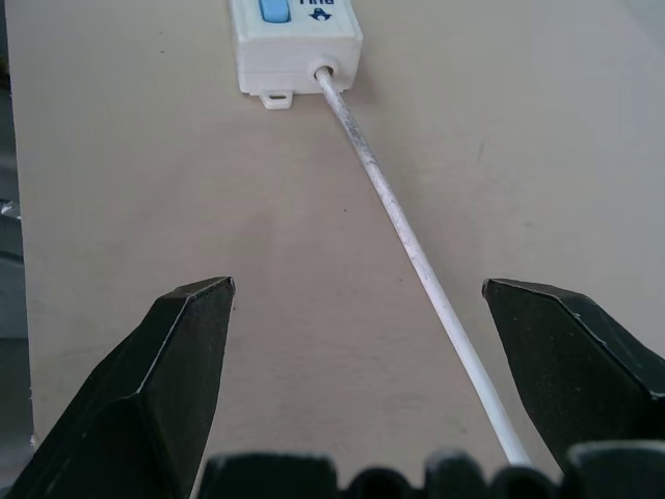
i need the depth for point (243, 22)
19.0cm
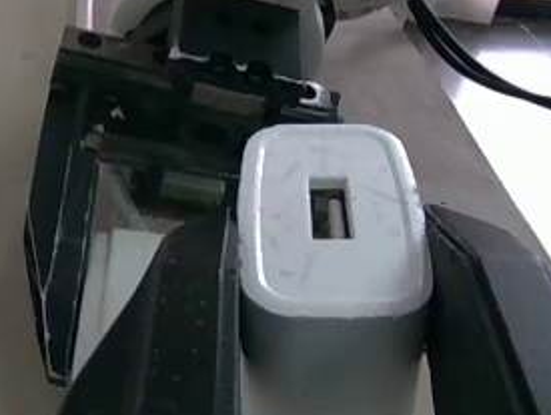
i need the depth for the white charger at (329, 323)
8.6cm
